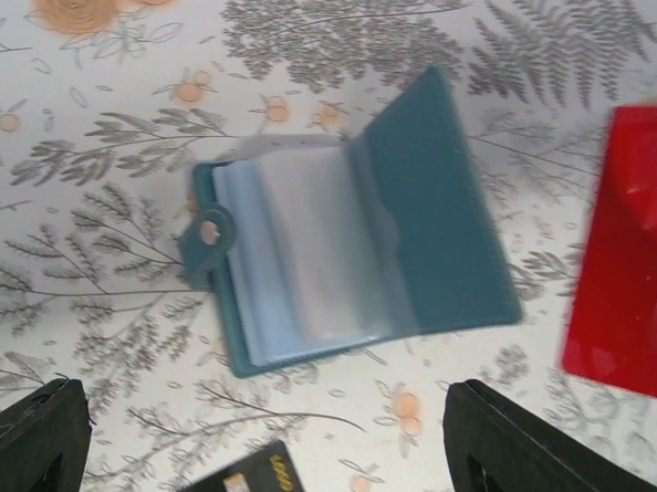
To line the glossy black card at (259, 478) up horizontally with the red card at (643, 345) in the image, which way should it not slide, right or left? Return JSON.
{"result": "left"}

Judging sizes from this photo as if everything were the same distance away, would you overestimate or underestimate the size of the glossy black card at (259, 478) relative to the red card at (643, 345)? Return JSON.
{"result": "underestimate"}

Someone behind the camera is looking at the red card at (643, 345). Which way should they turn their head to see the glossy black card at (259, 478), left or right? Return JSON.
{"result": "left"}

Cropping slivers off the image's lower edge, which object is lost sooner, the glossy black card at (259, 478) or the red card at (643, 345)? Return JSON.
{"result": "the glossy black card"}

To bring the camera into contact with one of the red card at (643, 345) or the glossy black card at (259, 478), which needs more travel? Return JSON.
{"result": "the glossy black card"}

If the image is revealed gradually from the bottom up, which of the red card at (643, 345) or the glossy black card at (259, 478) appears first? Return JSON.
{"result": "the glossy black card"}

